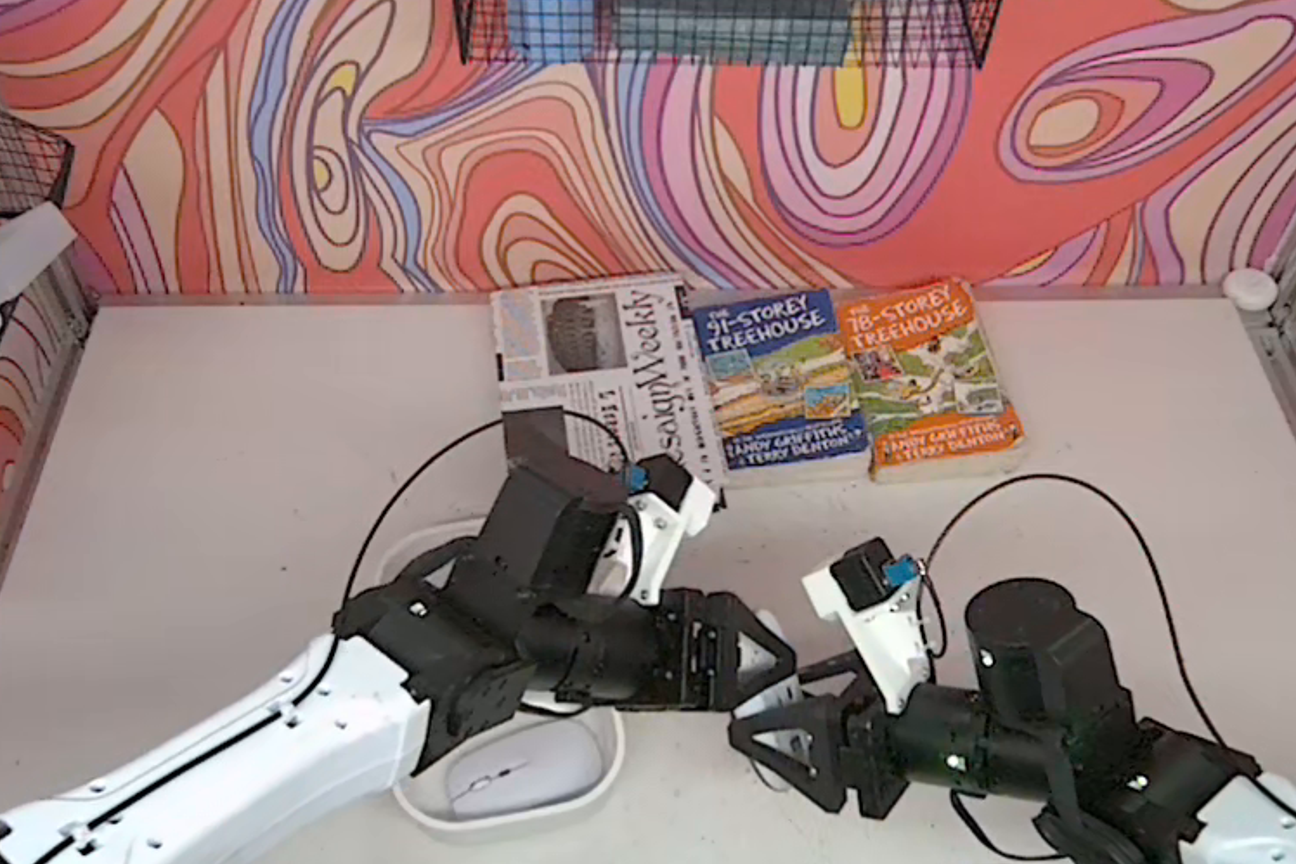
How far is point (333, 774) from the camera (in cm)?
53.2
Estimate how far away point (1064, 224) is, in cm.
121.4
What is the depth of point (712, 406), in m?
1.099
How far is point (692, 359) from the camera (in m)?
1.129
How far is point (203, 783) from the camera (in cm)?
49.5
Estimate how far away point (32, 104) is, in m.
1.087
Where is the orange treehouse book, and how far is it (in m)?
(927, 400), 1.115 m
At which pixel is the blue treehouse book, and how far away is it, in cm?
(777, 371), 113.9 cm
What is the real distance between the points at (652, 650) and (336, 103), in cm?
62.4
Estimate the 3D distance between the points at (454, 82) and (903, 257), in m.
0.458
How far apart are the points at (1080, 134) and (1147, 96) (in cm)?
6.3
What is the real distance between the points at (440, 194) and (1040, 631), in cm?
72.9
